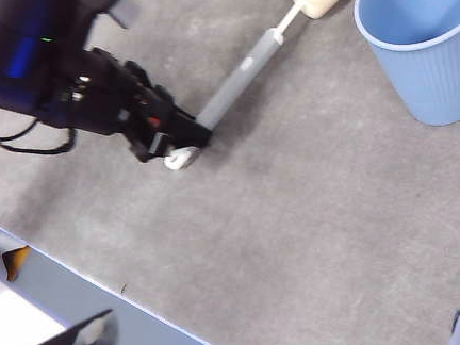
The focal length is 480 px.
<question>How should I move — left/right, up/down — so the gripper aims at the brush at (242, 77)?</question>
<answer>0.043 meters to the left, 0.042 meters up</answer>
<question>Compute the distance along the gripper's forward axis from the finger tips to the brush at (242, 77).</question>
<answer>0.372 meters</answer>
